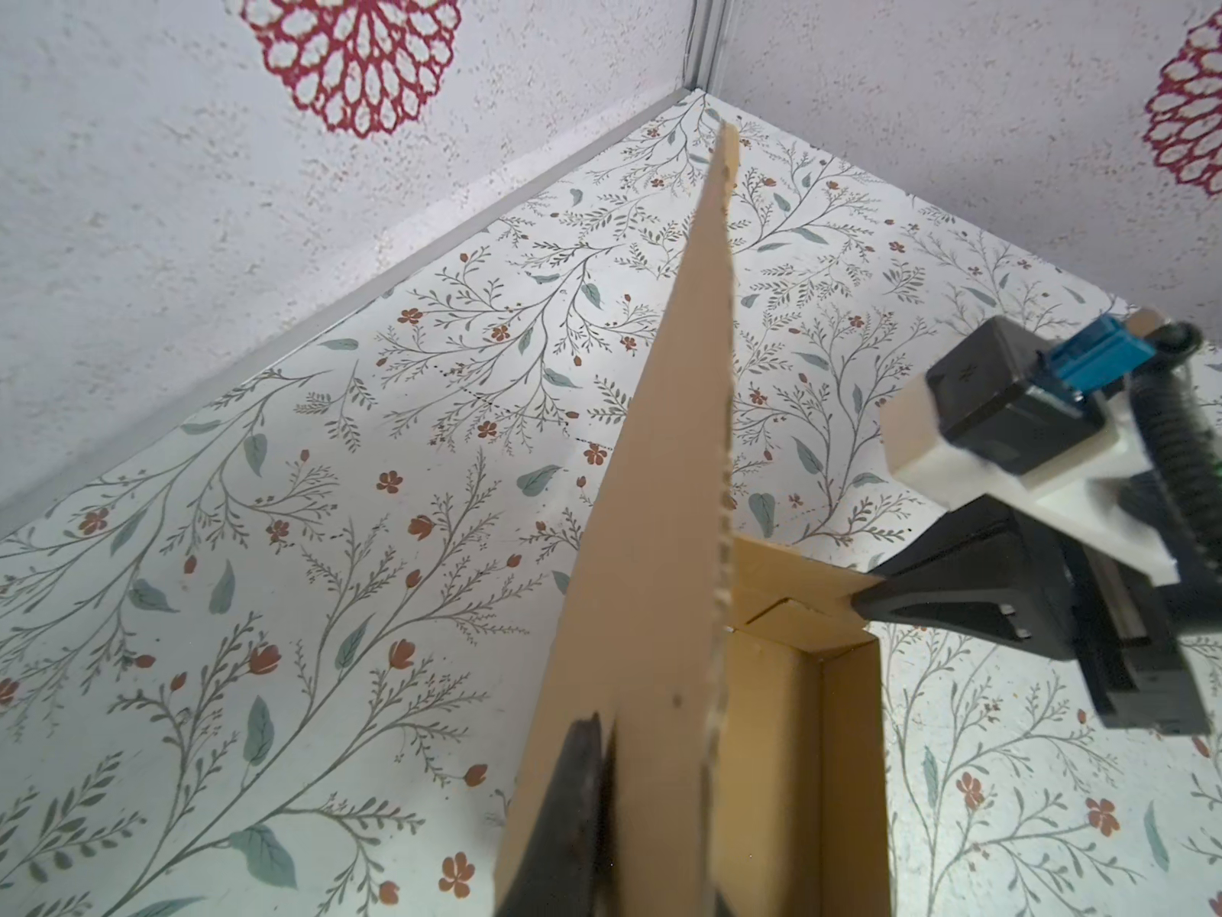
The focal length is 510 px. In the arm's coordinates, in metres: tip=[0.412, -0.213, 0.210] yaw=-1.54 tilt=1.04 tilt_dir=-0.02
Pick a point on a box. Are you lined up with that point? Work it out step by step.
Box: pixel (763, 714)
Spot straight below the gripper: (588, 781)
Gap right in the picture ≈ 0.098 m
Gap up in the picture ≈ 0.030 m
Picture right, in the arm's axes = (cos(yaw), sin(yaw)) = (cos(-1.54), sin(-1.54)) = (0.031, -1.000)
Picture up, in the arm's axes = (-sin(yaw), cos(yaw)) = (1.000, 0.031)
Move = gap right × picture right + gap up × picture up = 0.098 × (0.031, -1.000) + 0.030 × (1.000, 0.031) = (0.033, -0.097) m
New position = tip + move = (0.412, -0.213) + (0.033, -0.097) = (0.445, -0.310) m
Distance to move = √(0.033² + (-0.097)²) = 0.102 m
Lined up (within 0.02 m)? 0.102 ≥ 0.02, so no
